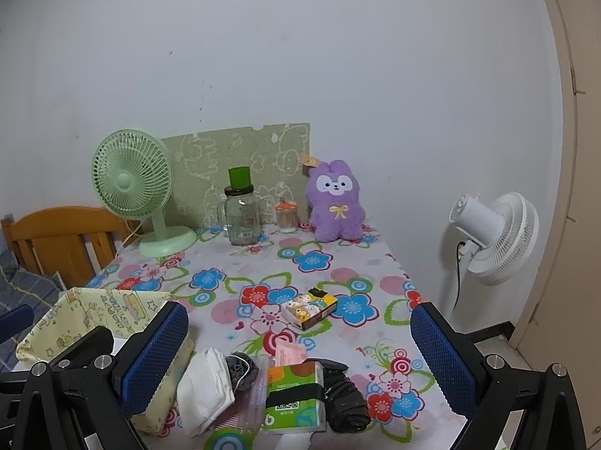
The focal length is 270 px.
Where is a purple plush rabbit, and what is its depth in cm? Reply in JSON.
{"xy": [336, 204], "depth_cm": 63.5}
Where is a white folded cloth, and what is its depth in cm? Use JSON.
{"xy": [207, 390], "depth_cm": 20.7}
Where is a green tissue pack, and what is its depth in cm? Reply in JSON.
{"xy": [295, 399], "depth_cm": 21.2}
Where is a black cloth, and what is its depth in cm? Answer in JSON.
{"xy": [345, 399], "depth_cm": 22.2}
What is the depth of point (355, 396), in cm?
22.6
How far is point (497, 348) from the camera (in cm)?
98.3
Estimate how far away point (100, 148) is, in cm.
46.1
